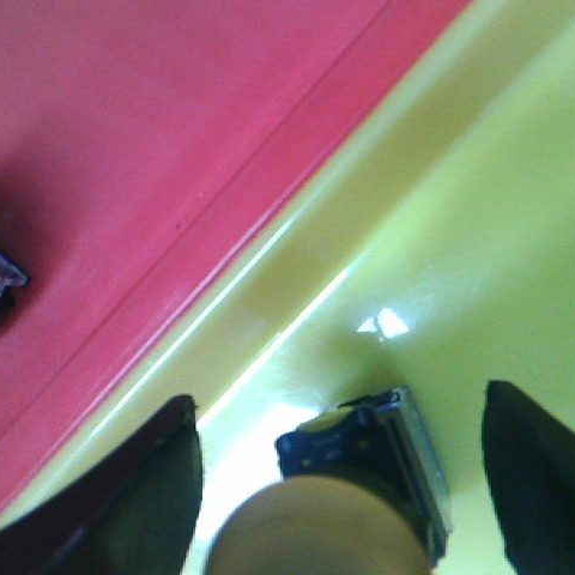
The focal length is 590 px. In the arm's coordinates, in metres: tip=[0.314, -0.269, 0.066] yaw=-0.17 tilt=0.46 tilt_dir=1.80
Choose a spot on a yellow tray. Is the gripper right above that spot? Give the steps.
Yellow tray: pixel (515, 224)
Going straight down, the gripper lands at: (356, 428)
Error right in the picture ~ 0.037 m
Error up in the picture ~ 0.046 m
Picture right, in the arm's axes = (cos(yaw), sin(yaw)) = (cos(-0.17), sin(-0.17)) = (0.986, -0.169)
Picture up, in the arm's axes = (-sin(yaw), cos(yaw)) = (0.169, 0.986)
Move = error right * picture right + error up * picture up = 0.037 * (0.986, -0.169) + 0.046 * (0.169, 0.986) = (0.044, 0.039) m
Target = tip + move = (0.314, -0.269) + (0.044, 0.039) = (0.358, -0.230) m
Length of the move = sqrt(0.044**2 + 0.039**2) = 0.059 m
Lined up (within 0.02 m)? 0.059 >= 0.02, so no
